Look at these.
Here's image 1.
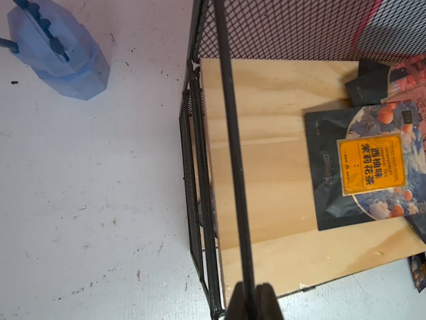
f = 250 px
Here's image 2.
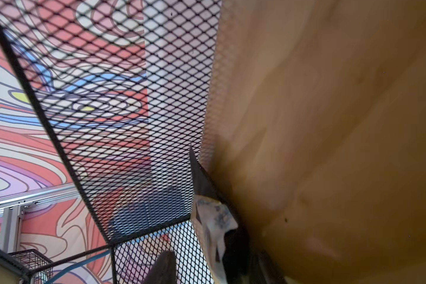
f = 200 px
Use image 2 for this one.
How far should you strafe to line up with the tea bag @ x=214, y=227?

Left: 0.3 centimetres

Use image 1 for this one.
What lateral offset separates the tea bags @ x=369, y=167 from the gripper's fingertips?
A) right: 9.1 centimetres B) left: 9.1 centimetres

A) right: 9.1 centimetres

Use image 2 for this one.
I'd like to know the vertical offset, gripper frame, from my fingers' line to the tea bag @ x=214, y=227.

Up: 1.3 centimetres

